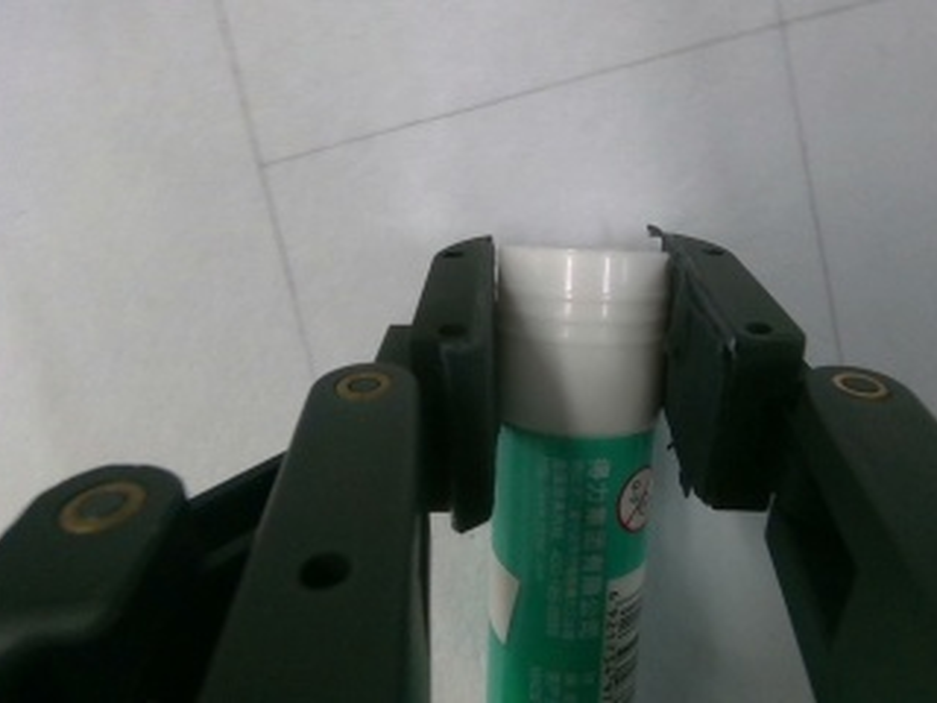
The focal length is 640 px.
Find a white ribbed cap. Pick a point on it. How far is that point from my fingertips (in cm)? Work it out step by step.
Where the fingertips would meet: at (561, 324), depth ≈ 10.8 cm
White ribbed cap: at (581, 300), depth ≈ 9.4 cm
Forward = object depth − fingertip depth = 9.4 − 10.8 = -1.4 cm
Right of the fingertips ≈ 0.2 cm
Down from the fingertips ≈ -0.3 cm
Total distance = √(forward² + right² + down²) = √((-1.4)² + 0.2² + (-0.3)²) = 1.4 cm
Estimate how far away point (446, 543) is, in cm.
11.6
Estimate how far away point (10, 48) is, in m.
0.12
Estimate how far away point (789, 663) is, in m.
0.12
